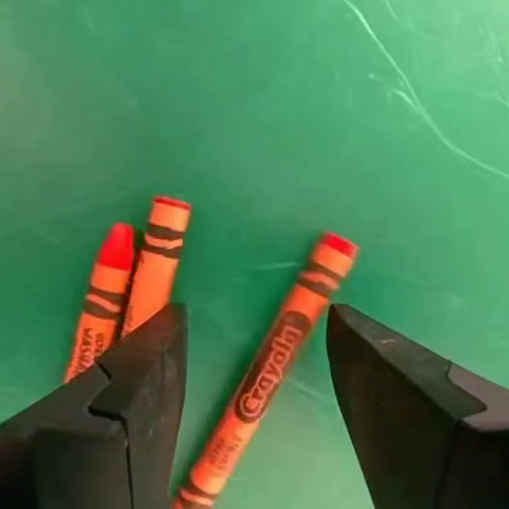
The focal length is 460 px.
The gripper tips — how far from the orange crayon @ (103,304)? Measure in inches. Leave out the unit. 1.5
